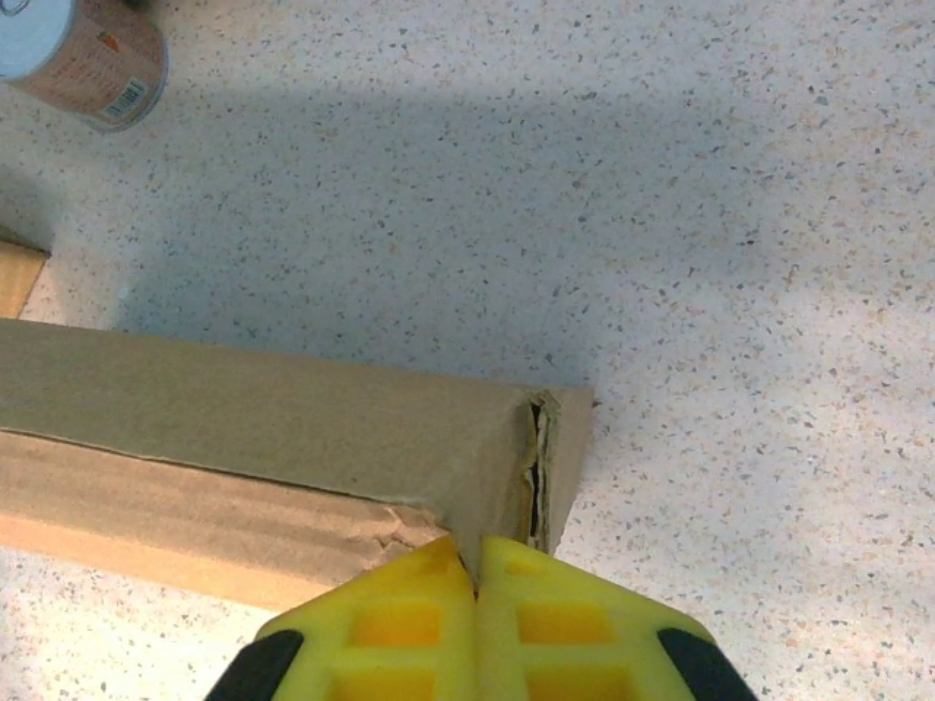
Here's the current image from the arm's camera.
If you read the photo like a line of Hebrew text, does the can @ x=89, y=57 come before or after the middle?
After.

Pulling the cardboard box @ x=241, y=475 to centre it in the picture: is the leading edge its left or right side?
Right.

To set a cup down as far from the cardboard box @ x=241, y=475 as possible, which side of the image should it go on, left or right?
Right.

